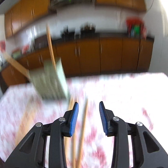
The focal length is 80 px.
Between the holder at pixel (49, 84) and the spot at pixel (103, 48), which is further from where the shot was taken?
The spot at pixel (103, 48) is further away.
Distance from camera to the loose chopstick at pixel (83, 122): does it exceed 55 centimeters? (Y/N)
N.
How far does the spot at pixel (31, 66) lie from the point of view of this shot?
Around 146 centimeters.
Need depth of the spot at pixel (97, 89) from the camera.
It's 33 centimeters away.
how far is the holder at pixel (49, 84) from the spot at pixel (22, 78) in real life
I get 198 centimeters.
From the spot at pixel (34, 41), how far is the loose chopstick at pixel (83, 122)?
Close to 223 centimeters.
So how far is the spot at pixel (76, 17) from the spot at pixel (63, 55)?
approx 98 centimeters
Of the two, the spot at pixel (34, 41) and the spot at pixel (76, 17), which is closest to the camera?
the spot at pixel (76, 17)
